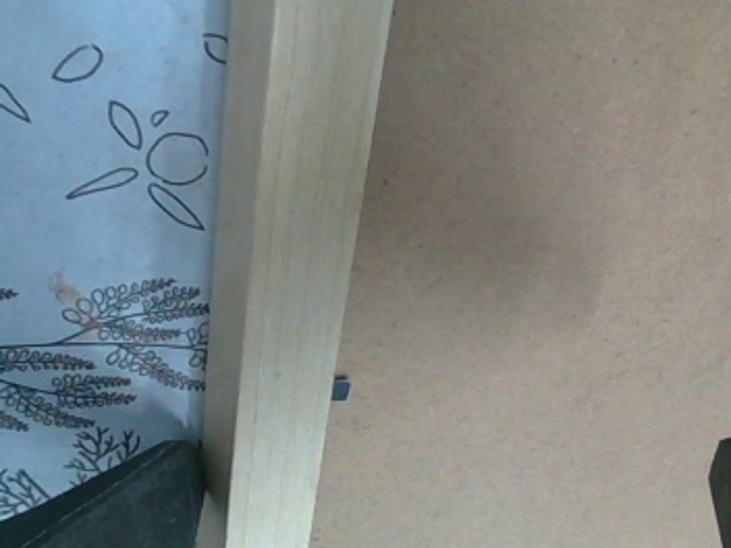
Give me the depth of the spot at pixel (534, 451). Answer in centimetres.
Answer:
18.4 centimetres
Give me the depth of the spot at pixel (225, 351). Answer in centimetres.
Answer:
13.9 centimetres
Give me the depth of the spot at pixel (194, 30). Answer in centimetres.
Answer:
11.8 centimetres
